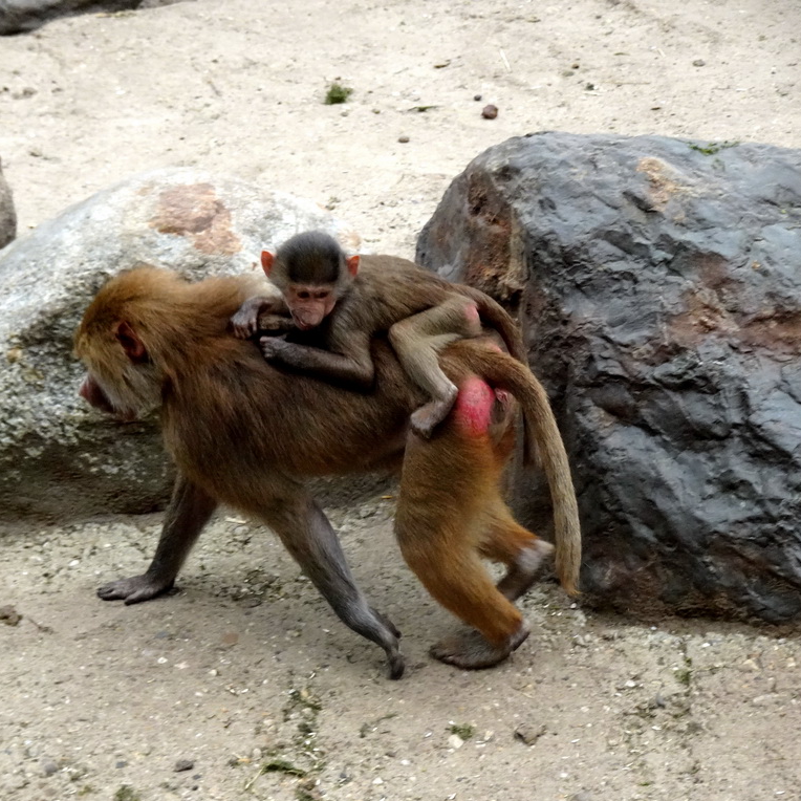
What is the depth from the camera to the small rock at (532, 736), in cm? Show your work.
Edges: (513, 733), (544, 734)
Physical size parallel to the image plane: about 11.8 cm
Apparent size = sqrt((544 - 513)^2 + (734 - 733)^2) = 31 px
Focal length: about 1100 px
Distance = focal length * physical size / apparent size = 1100 * 11.8 / 31 = 418.7 cm
